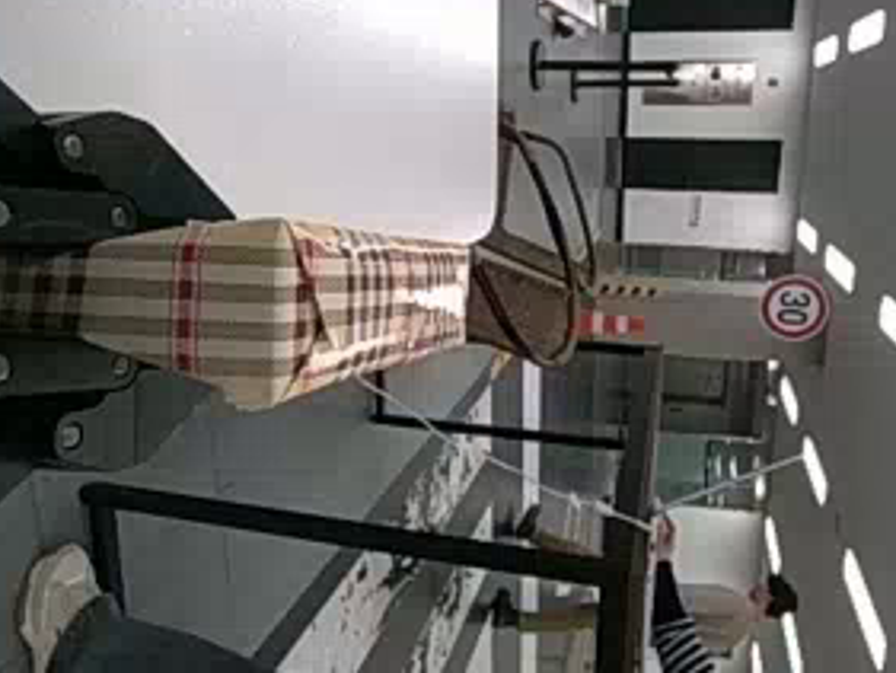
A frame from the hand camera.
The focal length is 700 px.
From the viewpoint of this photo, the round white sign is sixteen feet away.
